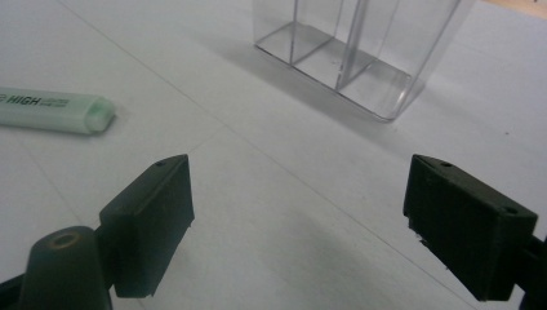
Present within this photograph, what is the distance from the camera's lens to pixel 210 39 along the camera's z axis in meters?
0.236

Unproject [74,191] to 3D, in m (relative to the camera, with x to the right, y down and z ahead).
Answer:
(-0.106, 0.019, 0.148)

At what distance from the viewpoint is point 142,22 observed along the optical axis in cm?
25.1

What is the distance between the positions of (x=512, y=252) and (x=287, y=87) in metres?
0.162

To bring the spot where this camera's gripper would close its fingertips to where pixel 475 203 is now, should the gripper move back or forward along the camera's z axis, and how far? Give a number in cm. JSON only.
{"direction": "back", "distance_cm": 4.3}

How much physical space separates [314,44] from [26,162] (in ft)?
0.674

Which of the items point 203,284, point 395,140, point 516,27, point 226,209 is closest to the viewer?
point 203,284

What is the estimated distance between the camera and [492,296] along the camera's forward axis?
6.7 cm

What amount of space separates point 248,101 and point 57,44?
6.78 inches

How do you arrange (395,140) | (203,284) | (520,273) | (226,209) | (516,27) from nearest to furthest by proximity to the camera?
(520,273) < (203,284) < (226,209) < (395,140) < (516,27)

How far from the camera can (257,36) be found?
0.226m

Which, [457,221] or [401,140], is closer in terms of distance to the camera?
[457,221]

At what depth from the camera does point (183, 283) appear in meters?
0.123

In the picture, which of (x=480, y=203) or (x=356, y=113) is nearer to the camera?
(x=480, y=203)

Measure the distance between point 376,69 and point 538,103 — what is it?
0.116 meters

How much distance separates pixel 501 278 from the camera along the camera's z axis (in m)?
0.066

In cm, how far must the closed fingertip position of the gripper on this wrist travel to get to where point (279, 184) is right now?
4.3

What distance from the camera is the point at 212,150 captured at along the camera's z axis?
0.548 feet

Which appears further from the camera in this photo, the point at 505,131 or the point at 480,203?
the point at 505,131

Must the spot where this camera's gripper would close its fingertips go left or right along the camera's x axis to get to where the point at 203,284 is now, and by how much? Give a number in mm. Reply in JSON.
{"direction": "left", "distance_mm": 39}

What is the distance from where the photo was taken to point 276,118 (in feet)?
0.605

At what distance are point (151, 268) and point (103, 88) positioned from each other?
17.3cm

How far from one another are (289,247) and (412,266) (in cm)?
5.8

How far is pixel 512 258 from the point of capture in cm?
6.5

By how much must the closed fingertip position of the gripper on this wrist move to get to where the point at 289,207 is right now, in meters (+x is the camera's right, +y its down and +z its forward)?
(0.000, 0.019, 0.034)

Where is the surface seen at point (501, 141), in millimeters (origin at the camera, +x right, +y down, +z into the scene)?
(146, -9, 178)

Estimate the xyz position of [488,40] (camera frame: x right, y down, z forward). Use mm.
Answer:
(193, -103, 248)
